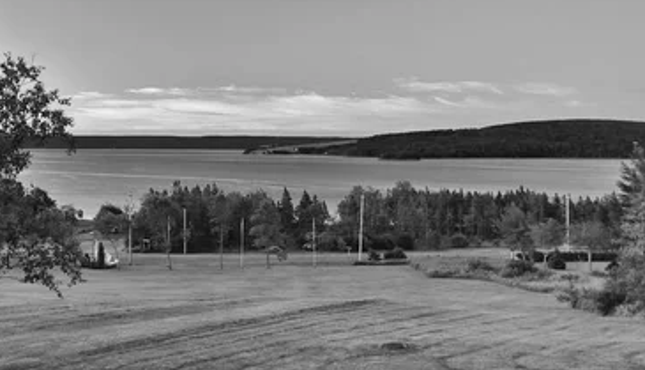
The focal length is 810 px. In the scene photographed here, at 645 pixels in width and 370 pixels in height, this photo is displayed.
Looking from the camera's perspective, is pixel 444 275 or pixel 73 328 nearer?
pixel 73 328

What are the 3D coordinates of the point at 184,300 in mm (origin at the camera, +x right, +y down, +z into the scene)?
(-7299, 6082, 42608)

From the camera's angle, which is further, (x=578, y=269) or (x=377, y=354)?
(x=578, y=269)

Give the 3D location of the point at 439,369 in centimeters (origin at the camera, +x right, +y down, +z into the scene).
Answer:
(360, 570, 2543)

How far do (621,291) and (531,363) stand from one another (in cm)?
1658

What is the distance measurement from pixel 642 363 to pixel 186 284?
3474 centimetres

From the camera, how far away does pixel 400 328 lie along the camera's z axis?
34.1m

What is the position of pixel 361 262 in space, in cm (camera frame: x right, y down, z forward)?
(372, 754, 7907)

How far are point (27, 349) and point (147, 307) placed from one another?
10.8 metres

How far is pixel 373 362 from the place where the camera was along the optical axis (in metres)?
26.7

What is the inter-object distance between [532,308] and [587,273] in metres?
33.0

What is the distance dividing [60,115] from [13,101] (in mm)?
1231

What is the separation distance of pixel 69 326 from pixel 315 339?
1025cm

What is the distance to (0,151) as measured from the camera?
19.9 m

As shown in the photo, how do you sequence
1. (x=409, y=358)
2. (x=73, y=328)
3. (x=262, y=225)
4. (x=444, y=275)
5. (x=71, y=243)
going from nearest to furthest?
(x=71, y=243)
(x=409, y=358)
(x=73, y=328)
(x=444, y=275)
(x=262, y=225)

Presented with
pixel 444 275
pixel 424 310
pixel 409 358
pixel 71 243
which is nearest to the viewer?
pixel 71 243

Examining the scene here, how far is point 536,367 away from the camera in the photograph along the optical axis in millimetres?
25822

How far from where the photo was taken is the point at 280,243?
79.3 meters

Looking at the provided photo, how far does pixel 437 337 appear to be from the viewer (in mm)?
31945

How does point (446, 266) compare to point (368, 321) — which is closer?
point (368, 321)

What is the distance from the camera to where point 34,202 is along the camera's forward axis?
20.5 meters

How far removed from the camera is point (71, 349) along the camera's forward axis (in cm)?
2806

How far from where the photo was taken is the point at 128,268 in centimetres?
7131
